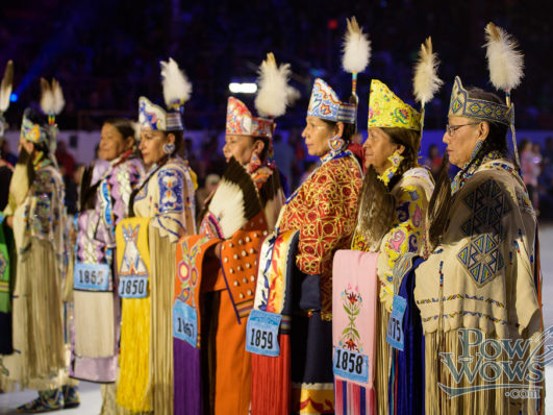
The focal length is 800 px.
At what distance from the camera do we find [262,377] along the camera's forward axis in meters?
3.51

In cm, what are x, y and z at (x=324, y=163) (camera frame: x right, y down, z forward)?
(21, -19, 353)

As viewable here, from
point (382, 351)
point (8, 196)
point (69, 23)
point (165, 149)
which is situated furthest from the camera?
point (69, 23)

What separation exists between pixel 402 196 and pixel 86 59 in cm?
1215

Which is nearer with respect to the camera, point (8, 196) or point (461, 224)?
point (461, 224)

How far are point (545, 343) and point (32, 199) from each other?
3460 millimetres

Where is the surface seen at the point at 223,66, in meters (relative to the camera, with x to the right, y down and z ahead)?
(-0.89, -2.36, 13.43)

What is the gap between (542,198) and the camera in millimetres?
15020

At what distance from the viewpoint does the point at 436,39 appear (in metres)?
15.5

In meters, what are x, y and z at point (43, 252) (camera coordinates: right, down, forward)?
(-1.52, 0.29, 5.21)

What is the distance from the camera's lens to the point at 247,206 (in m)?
3.88

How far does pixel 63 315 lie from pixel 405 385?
9.94ft

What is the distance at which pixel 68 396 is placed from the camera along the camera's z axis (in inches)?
201

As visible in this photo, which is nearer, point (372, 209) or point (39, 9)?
point (372, 209)

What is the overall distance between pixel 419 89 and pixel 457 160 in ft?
1.72

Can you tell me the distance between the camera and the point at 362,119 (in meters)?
13.6

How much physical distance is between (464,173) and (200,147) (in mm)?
9588

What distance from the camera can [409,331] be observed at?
287 centimetres

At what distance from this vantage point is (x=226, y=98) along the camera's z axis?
12.9 meters

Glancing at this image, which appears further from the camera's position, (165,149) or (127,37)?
(127,37)

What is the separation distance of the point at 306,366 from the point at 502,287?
115cm

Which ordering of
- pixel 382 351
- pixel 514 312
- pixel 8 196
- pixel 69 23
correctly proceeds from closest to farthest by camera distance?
pixel 514 312
pixel 382 351
pixel 8 196
pixel 69 23

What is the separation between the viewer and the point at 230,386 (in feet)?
12.7
